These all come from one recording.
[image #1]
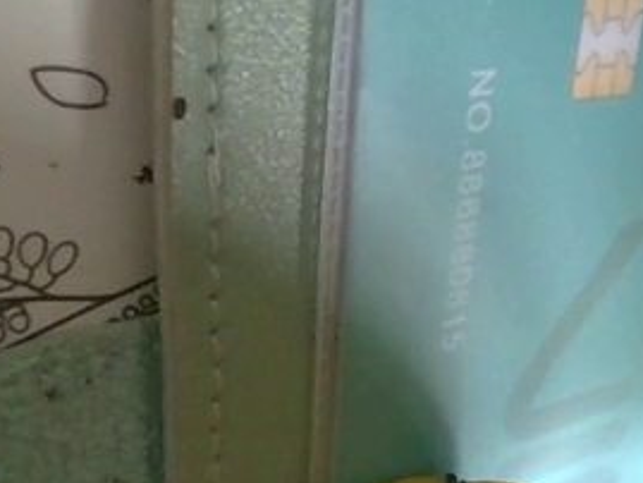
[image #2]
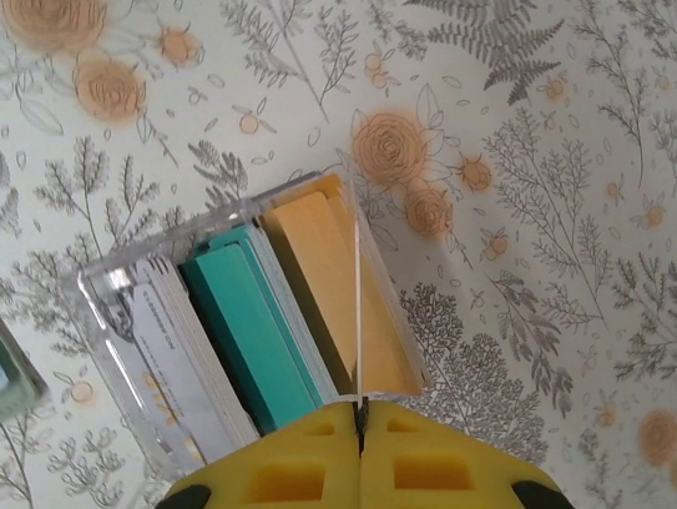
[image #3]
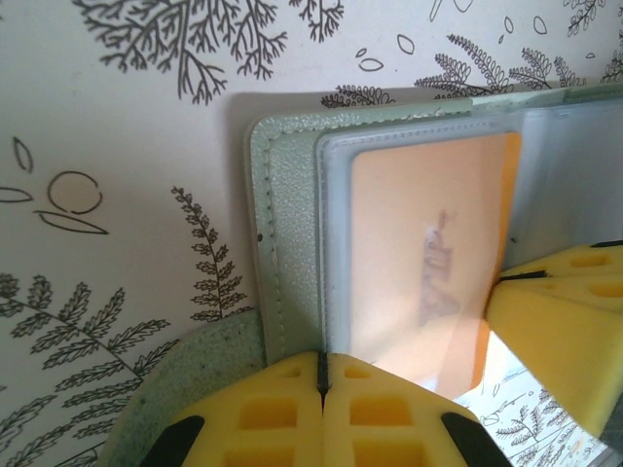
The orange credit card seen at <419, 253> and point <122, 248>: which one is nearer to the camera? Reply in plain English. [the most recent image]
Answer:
The closer one is point <122, 248>.
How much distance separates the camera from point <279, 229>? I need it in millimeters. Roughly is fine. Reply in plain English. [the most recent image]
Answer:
It's 78 mm away.
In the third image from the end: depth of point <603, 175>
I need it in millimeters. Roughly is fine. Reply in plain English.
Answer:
The depth is 91 mm.
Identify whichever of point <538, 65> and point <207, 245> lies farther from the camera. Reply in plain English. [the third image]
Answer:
Point <538, 65>.
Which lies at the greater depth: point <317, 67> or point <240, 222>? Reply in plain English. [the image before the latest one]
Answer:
The more distant is point <317, 67>.
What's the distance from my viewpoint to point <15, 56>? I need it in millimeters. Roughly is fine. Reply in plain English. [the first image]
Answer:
The camera is 66 mm from point <15, 56>.
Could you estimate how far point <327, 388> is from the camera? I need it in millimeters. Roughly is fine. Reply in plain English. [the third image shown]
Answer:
Point <327, 388> sits about 72 mm away.
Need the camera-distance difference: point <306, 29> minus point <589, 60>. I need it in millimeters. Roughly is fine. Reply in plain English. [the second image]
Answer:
Close to -57 mm.
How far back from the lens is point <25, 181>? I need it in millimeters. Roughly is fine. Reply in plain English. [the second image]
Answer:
About 216 mm.
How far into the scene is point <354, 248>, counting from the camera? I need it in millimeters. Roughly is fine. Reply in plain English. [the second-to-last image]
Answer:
Roughly 181 mm from the viewpoint.
